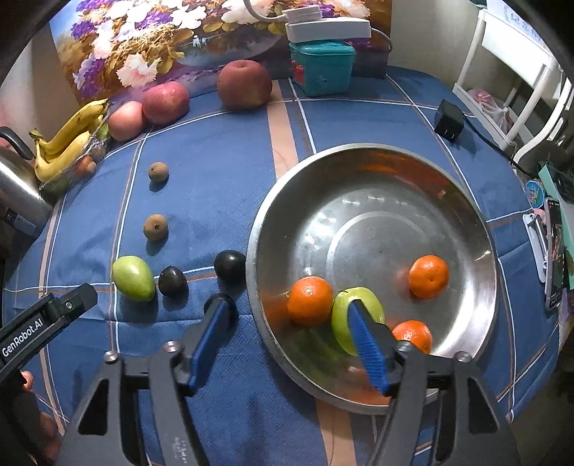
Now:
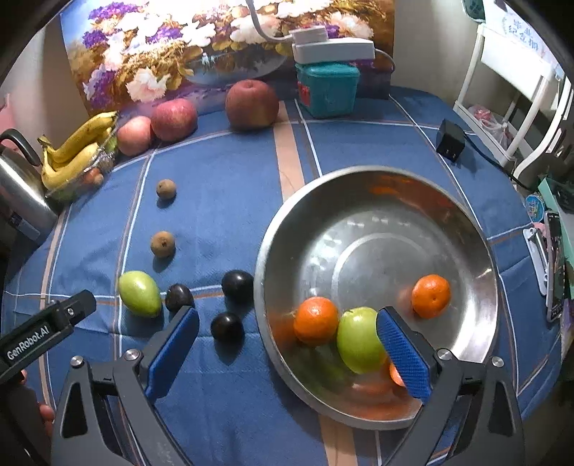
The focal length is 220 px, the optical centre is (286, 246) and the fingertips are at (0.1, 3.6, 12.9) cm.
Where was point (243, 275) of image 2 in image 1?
[235, 255]
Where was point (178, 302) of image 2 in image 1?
[171, 284]
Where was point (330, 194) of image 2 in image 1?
[324, 172]
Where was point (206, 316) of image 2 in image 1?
[200, 298]
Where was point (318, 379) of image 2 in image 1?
[313, 361]
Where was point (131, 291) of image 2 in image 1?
[125, 276]
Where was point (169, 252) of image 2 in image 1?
[161, 235]
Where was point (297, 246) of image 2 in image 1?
[291, 225]
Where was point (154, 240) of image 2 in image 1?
[147, 223]
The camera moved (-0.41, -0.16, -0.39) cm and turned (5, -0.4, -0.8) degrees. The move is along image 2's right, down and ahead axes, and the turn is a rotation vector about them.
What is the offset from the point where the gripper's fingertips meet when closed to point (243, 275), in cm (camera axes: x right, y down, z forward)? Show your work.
Match in image 1: (235, 255)
Lens distortion: small
With the camera's turn undone = (235, 255) rotated by (-5, 0.4, 0.8) degrees = (236, 274)
Shift in x = 236 − 243 = -7 px, too small to triangulate
Depth by eye ≈ 17.4 cm
Right of the camera = (x − centre x) × depth / focal length = (243 − 286) × 17.4 / 220 = -3.4 cm
Down from the camera = (y − centre y) × depth / focal length = (275 − 246) × 17.4 / 220 = 2.3 cm
Offset = (right, down, depth) − fingertips = (-3.4, 2.3, 17.4) − (0.1, 3.6, 12.9) = (-3.5, -1.3, 4.5) cm
Between the fingers? no
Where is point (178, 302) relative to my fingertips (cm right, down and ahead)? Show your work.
Match in image 1: (171, 284)
Lens distortion: too large to triangulate
Depth by eye ≈ 16.8 cm
Right of the camera ≈ -9.2 cm
Down from the camera ≈ 4.7 cm
Offset = (right, down, depth) − fingertips = (-9.2, 4.7, 16.8) − (0.1, 3.6, 12.9) = (-9.3, 1.1, 3.9) cm
Between the fingers? no
